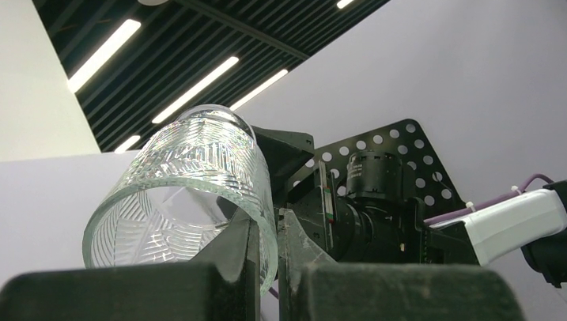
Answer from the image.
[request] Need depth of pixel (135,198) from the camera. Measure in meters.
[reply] Relative to the camera, pixel (135,198) sits at a depth of 0.149 meters.
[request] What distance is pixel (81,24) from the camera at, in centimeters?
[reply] Pixel (81,24) sits 209.6 centimeters from the camera.
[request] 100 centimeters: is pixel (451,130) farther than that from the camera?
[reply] Nope.
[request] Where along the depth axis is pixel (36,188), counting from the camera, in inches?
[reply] In camera coordinates, pixel (36,188) has a depth of 28.7 inches.
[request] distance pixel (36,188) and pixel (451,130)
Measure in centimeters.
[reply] The distance separating pixel (36,188) and pixel (451,130) is roughly 93.6 centimeters.
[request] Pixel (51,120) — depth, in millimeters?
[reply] Pixel (51,120) has a depth from the camera of 937 millimeters.
